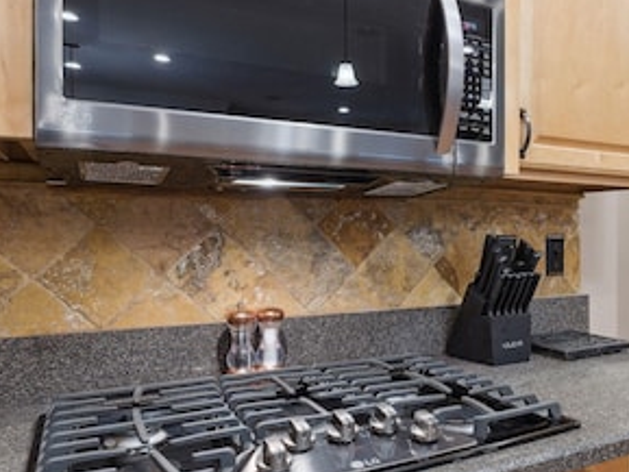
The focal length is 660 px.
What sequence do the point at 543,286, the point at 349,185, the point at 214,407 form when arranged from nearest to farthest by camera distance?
the point at 214,407 → the point at 349,185 → the point at 543,286

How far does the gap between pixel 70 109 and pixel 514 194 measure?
1.12 meters

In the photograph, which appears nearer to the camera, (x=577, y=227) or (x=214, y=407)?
(x=214, y=407)

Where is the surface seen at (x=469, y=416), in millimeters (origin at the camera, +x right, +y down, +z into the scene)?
(252, 294, 1046)

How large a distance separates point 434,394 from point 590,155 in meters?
0.68

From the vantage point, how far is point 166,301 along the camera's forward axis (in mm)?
1437

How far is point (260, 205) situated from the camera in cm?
150

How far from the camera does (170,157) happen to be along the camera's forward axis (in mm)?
1119

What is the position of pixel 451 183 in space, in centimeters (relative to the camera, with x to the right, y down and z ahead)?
(30, -11, 141)

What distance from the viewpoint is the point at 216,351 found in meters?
1.45

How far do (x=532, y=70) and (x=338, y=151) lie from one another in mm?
511

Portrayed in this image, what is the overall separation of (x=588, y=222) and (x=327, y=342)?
0.92 metres

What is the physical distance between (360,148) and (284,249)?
409mm

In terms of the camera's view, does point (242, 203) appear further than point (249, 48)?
Yes

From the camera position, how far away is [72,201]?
1385 mm

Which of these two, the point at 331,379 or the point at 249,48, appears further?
the point at 331,379

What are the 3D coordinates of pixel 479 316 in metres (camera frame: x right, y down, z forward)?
(0.39, 0.19, 1.52)

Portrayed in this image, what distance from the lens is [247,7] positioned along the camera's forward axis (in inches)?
44.2

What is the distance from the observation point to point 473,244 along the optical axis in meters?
1.71

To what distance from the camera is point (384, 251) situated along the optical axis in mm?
1606

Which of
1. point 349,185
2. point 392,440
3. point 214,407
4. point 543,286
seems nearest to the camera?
point 392,440

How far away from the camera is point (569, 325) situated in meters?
1.79

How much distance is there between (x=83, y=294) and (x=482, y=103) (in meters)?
0.85
